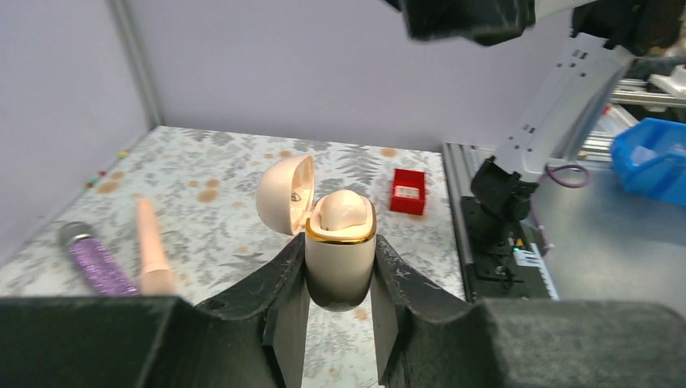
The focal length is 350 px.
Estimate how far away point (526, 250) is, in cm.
59.5
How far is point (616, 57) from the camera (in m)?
0.406
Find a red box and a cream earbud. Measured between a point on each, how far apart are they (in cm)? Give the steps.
Red box: pixel (408, 190), depth ≈ 68.8 cm
Cream earbud: pixel (344, 209), depth ≈ 10.6 cm
Gap in the image plane ≈ 12.7 cm
Depth gap = 68.8 − 10.6 = 58.2 cm
Distance = √(gap in the image plane² + depth gap²) = √(12.7² + 58.2²) = 59.6 cm
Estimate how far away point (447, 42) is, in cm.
71.9
